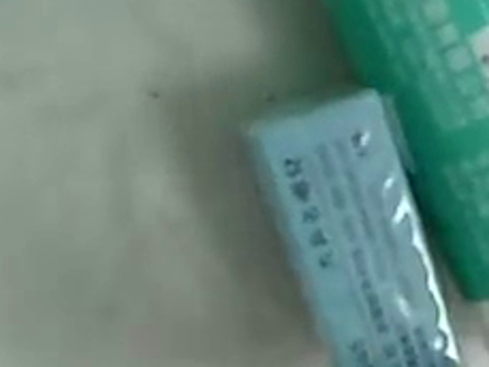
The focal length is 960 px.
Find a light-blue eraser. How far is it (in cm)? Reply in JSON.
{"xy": [376, 308], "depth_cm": 12.8}
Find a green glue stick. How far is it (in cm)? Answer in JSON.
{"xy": [455, 97], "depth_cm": 12.6}
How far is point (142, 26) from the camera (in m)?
0.13
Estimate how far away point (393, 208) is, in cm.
12.6
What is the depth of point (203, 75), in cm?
13.1
